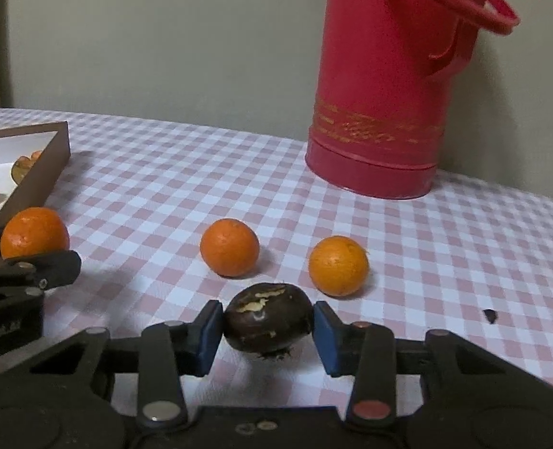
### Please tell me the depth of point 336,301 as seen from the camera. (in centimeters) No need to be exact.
22 cm

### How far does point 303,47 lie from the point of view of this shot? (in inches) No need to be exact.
17 in

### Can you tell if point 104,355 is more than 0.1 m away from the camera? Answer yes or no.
no

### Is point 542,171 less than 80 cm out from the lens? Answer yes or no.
yes

